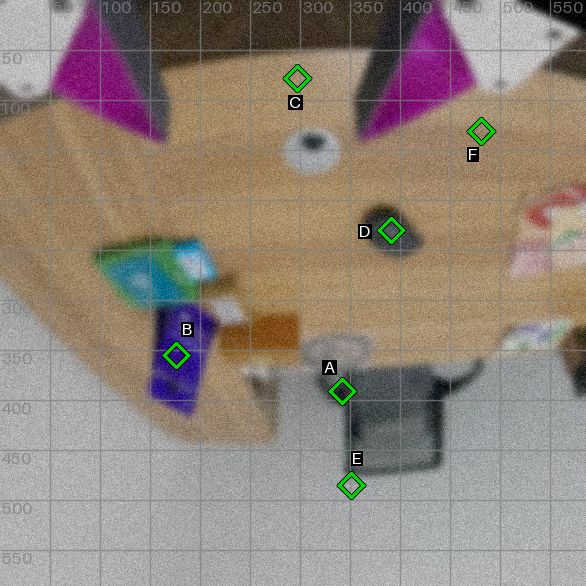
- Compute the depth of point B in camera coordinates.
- Close to 67.7 cm.
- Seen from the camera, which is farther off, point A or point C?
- My answer is point A.
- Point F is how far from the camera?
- That's 41.8 cm.
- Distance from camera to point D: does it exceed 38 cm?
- yes
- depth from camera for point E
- About 178.4 cm from the camera.
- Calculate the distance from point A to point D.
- approx 110.5 cm
